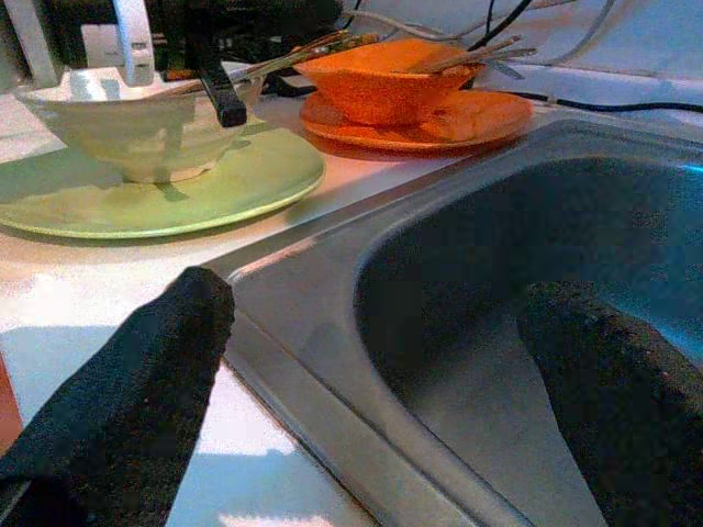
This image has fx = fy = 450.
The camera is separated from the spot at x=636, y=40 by 0.415m.
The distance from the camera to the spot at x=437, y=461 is 0.136m.
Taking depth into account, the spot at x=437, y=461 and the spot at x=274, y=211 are 0.187m apart.
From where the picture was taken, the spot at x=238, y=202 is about 0.277m away.
